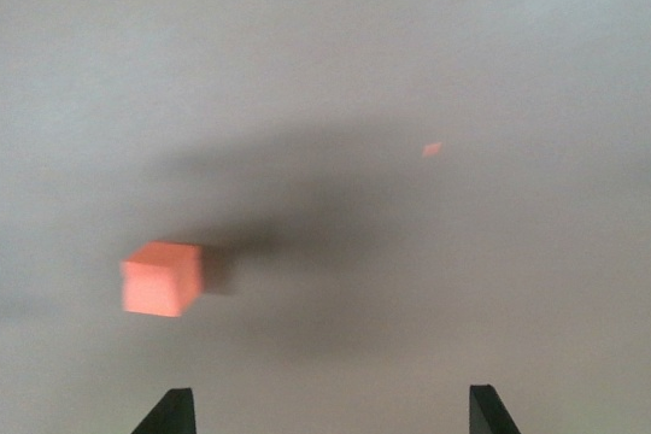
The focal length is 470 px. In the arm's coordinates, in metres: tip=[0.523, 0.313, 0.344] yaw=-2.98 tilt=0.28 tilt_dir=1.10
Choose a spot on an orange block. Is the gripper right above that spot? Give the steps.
Orange block: pixel (162, 279)
Where the gripper would land: (405, 167)
Error right in the picture ≈ -0.252 m
Error up in the picture ≈ -0.110 m
Picture right, in the arm's axes = (cos(yaw), sin(yaw)) = (cos(-2.98), sin(-2.98)) = (-0.987, -0.161)
Picture up, in the arm's axes = (-sin(yaw), cos(yaw)) = (0.161, -0.987)
Move = error right × picture right + error up × picture up = -0.252 × (-0.987, -0.161) + (-0.110) × (0.161, -0.987) = (0.231, 0.149) m
Goal = tip + move = (0.523, 0.313) + (0.231, 0.149) = (0.754, 0.462) m
Distance to move = √(0.231² + 0.149²) = 0.275 m
Lined up (within 0.02 m)? 0.275 ≥ 0.02, so no
